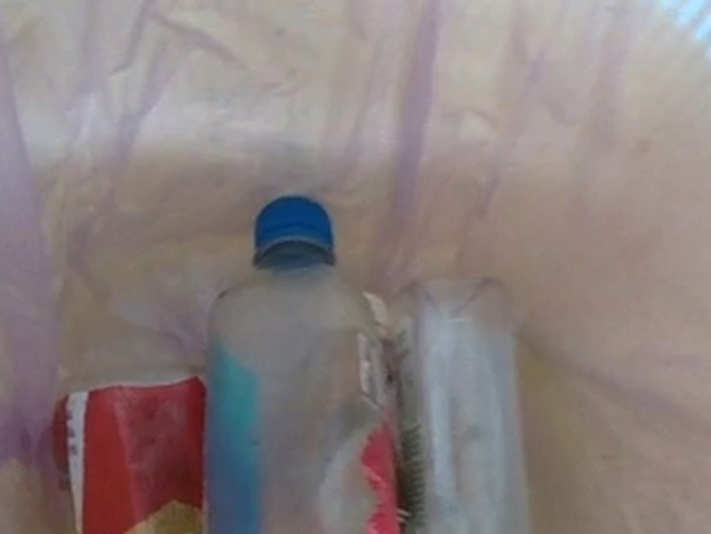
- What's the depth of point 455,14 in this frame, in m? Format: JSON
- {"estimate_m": 0.239}
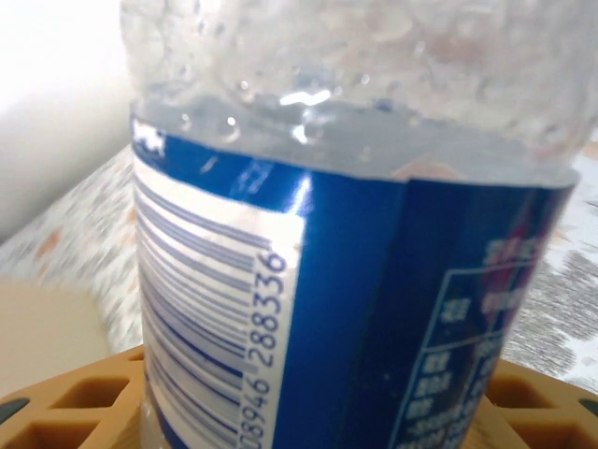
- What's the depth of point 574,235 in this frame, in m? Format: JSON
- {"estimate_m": 0.267}
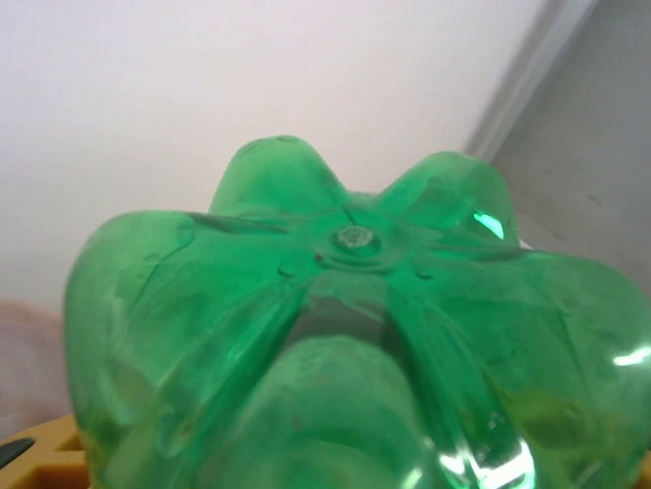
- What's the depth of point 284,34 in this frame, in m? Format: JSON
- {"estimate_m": 0.518}
